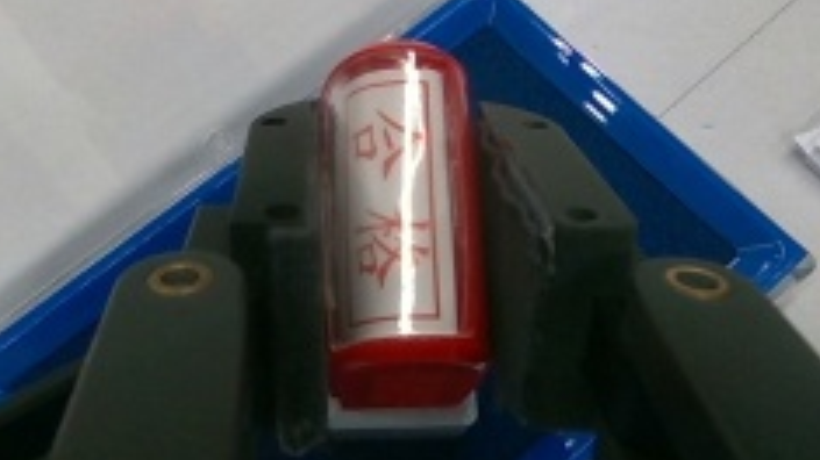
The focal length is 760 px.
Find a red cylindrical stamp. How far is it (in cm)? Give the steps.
Pixel: (399, 175)
Edges: (394, 43), (410, 405)
Size in pixels = sqrt((410 - 394)**2 + (405 - 43)**2) = 362 px
Actual size ~ 5.0 cm
Depth = focal length * actual size / size in pixels = 760 * 5.0 / 362 = 10.5 cm
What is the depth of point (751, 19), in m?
0.171
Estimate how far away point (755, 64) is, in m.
0.166
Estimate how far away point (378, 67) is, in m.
0.107
